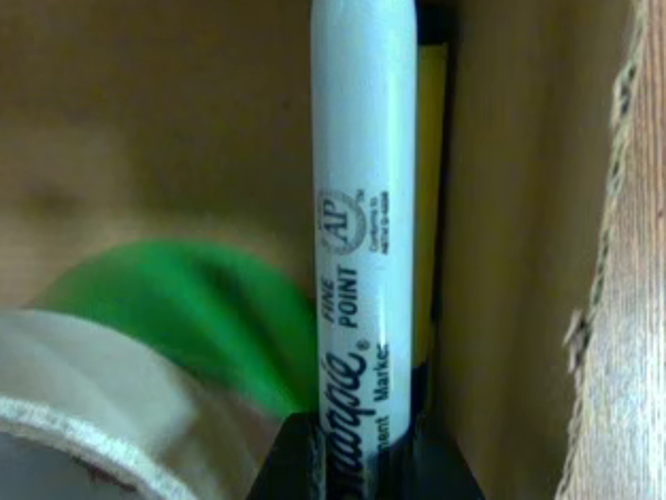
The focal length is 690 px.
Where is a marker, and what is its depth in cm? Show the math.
Location: (362, 32)
Opposite edges: (315, 259), (411, 259)
Size in pixels = 411 - 315 = 96 px
Physical size ≈ 1.1 cm
Distance = focal length * physical size / size in pixels = 690 * 1.1 / 96 = 7.9 cm
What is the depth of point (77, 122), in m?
0.16
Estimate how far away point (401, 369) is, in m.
0.09
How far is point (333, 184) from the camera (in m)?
0.08
